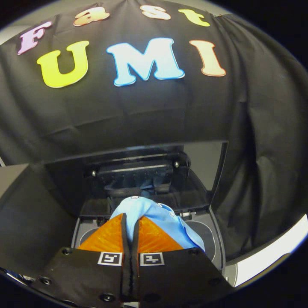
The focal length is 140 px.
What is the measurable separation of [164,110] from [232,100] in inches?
18.67

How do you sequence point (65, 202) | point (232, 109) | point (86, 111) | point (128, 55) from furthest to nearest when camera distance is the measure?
point (232, 109), point (86, 111), point (128, 55), point (65, 202)

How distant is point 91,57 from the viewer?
49.3 centimetres

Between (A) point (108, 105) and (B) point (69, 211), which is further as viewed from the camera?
(A) point (108, 105)

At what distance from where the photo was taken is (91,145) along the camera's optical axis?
76.9 cm

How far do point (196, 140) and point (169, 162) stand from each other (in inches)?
25.60

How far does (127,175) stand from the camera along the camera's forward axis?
0.253 meters

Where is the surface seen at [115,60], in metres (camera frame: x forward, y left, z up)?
(0.532, 0.175, 0.562)

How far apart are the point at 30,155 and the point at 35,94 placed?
475 mm

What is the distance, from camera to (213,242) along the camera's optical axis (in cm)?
24.2

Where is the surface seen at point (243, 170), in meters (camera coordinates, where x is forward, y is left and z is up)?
(0.880, -0.694, -0.133)

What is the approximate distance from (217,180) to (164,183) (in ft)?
0.391

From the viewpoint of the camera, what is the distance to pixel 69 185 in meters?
0.257

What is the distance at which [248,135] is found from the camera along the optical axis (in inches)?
30.98

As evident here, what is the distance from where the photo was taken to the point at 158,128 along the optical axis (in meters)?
0.763

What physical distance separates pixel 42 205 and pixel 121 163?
9.58 inches

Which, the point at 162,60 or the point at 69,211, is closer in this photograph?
the point at 69,211

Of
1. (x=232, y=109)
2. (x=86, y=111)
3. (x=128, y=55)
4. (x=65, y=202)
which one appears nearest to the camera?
(x=65, y=202)

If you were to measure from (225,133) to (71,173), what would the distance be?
921 mm

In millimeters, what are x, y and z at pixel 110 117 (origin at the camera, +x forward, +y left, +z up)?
(701, 229, 230)

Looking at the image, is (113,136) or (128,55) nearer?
(128,55)

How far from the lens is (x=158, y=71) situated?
591 millimetres

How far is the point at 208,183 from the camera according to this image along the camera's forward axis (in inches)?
10.84
